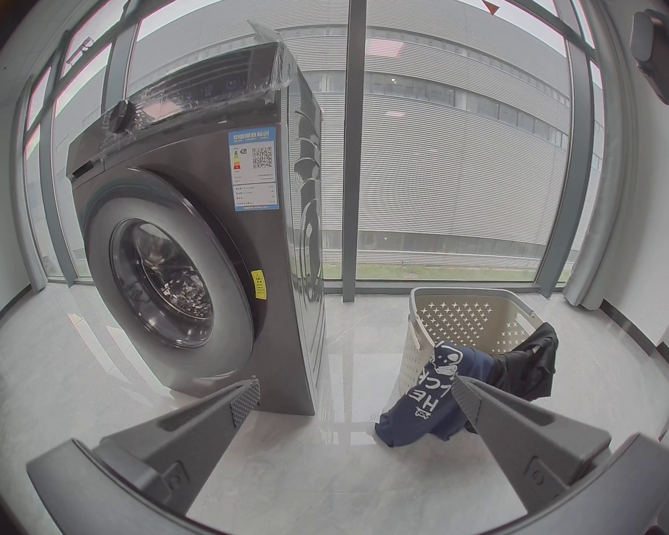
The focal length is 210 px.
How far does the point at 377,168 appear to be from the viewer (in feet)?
3.150

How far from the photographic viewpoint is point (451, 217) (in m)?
1.036

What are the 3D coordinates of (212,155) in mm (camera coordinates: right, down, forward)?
(-170, -156, 245)

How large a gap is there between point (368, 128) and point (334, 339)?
3.264 feet

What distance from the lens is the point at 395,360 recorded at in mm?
739

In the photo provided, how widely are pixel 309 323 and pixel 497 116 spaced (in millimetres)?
1371

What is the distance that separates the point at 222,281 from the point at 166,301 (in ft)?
1.147

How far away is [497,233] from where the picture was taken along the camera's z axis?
105.2 cm

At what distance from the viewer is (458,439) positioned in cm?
42.3

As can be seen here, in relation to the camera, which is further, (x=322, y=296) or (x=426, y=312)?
(x=322, y=296)

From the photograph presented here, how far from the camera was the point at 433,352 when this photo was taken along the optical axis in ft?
1.154

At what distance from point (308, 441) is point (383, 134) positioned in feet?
4.112

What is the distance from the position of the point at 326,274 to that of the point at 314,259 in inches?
26.23

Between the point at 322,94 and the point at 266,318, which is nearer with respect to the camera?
the point at 266,318

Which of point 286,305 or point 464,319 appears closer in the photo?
point 286,305

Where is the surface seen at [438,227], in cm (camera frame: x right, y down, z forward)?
(58.1, -23.2, 106.9)

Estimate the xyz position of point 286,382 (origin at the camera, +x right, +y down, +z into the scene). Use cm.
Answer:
(-12.1, 27.7, 45.3)

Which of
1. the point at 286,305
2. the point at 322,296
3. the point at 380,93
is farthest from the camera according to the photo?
the point at 380,93

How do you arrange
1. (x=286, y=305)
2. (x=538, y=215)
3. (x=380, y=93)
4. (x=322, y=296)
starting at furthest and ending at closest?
1. (x=538, y=215)
2. (x=380, y=93)
3. (x=322, y=296)
4. (x=286, y=305)

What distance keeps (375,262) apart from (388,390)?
72.3cm

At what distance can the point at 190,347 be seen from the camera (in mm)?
409

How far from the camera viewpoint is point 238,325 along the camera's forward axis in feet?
1.057

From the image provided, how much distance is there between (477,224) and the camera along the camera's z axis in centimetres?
104.0
